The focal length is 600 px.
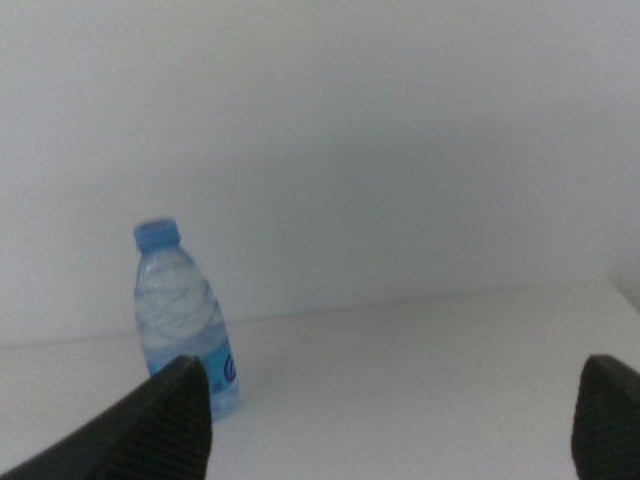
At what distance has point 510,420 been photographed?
429mm

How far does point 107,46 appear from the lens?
0.588m

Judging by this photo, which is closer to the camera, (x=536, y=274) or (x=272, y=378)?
(x=272, y=378)

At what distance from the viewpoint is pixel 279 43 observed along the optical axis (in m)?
0.572

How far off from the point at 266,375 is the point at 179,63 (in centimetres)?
30.6

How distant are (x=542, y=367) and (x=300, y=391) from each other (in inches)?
7.98

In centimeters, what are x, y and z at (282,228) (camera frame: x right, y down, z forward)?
(-4.0, -1.2, 63.7)

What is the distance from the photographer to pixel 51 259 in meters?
0.673

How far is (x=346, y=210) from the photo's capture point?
62.5cm

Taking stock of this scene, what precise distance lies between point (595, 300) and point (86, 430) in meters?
0.580

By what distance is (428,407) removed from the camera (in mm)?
462

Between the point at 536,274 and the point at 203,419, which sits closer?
the point at 203,419

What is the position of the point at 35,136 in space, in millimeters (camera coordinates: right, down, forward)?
(-285, -104, 626)

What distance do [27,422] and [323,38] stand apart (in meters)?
0.435

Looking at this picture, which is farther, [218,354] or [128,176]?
[128,176]

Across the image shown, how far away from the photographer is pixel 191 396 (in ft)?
0.354

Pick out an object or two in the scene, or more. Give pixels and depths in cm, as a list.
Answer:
- bottle (182, 320): 47.0 cm

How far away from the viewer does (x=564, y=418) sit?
1.383 feet
